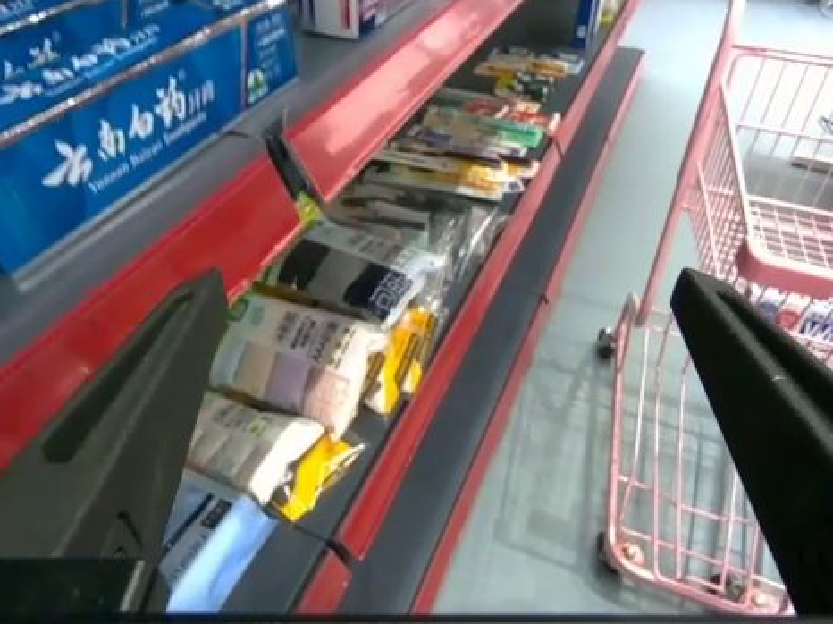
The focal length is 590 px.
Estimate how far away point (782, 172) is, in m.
1.966
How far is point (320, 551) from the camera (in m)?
0.563
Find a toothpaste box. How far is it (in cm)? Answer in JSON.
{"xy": [13, 161], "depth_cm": 19.0}
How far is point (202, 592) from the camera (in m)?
0.503
